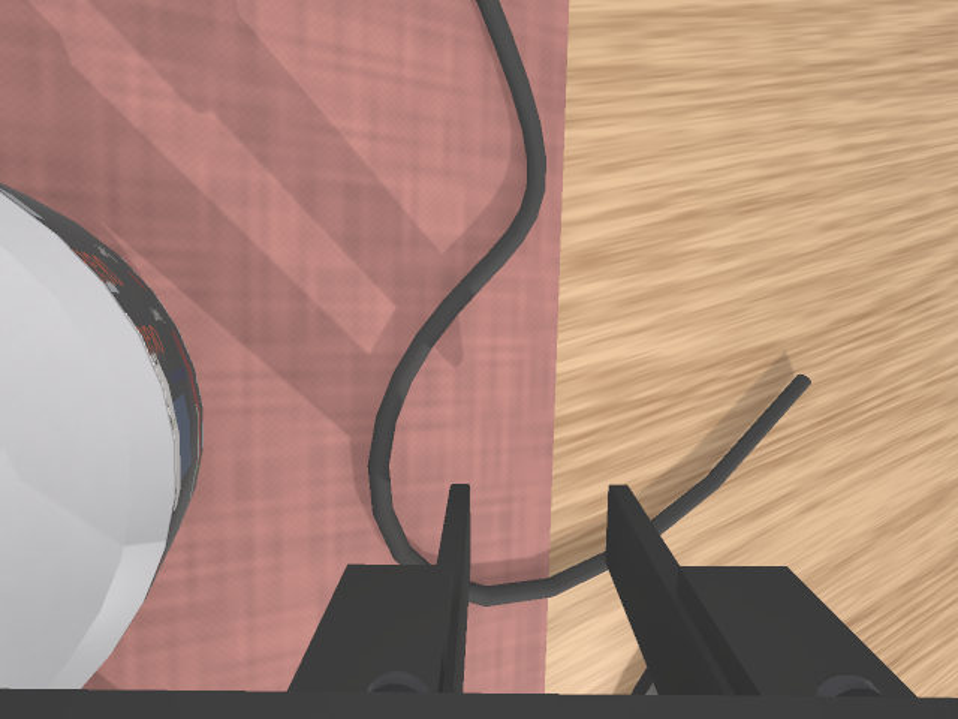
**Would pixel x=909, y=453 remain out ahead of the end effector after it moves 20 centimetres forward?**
No.

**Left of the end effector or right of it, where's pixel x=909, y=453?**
right

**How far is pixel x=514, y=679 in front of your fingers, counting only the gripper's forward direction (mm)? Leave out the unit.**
15

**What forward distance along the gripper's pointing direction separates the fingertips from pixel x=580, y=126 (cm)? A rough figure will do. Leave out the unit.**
3

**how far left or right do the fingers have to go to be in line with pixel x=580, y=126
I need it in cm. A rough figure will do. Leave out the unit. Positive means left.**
-1

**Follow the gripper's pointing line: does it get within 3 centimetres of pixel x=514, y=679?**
No.

